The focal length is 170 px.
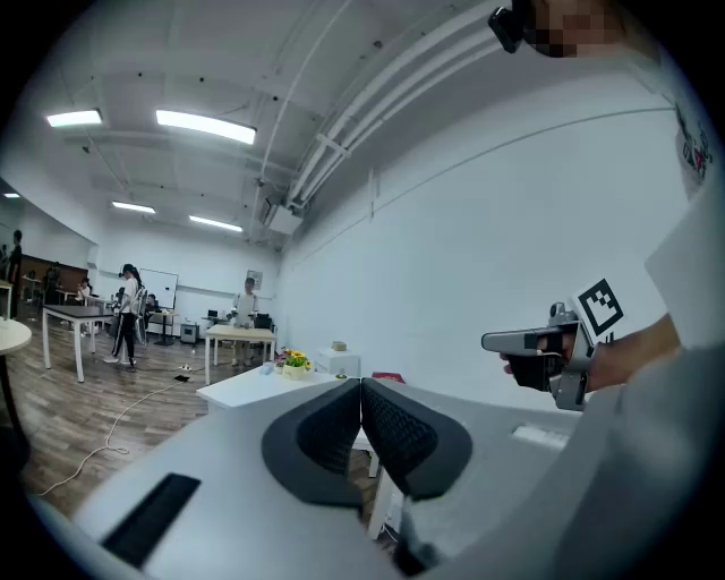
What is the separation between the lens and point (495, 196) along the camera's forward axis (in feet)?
2.42

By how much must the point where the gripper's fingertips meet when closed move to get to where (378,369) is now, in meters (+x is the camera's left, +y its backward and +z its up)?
(-0.117, -1.134, -0.544)

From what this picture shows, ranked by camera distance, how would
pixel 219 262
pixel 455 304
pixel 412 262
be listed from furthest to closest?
pixel 219 262 > pixel 412 262 > pixel 455 304

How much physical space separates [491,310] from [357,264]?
4.177 feet

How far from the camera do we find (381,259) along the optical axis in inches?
56.80

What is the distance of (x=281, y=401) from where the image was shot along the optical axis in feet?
0.22

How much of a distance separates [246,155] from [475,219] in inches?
139.49

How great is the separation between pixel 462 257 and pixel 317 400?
3.365 ft

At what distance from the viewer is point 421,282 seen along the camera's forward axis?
1075mm

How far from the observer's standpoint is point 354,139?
1.41 m

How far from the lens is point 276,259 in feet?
18.39

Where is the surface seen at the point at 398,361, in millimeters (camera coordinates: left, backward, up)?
(-244, -1113, -480)

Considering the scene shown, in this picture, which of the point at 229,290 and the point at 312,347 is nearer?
the point at 312,347

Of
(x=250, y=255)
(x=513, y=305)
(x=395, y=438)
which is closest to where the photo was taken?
(x=395, y=438)

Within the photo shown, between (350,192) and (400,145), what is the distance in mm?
907

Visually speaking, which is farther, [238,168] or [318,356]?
[238,168]

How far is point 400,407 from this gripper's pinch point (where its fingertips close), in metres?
0.04

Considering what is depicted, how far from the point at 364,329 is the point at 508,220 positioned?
1276mm

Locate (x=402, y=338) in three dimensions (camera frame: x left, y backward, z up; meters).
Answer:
(-0.272, -1.125, -0.313)

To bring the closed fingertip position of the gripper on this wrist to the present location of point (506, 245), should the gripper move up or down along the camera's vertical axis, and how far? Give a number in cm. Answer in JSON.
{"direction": "up", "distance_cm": 28.7}

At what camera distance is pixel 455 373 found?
79.0cm

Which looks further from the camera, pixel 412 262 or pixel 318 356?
pixel 318 356

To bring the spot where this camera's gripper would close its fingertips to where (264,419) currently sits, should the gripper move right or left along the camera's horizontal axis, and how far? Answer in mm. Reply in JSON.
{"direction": "left", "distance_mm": 46}

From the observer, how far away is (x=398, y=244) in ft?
4.28

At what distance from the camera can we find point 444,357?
0.86 m

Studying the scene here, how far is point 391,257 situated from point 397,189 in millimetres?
670

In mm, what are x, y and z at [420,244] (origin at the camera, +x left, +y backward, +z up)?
(-404, -1130, 334)
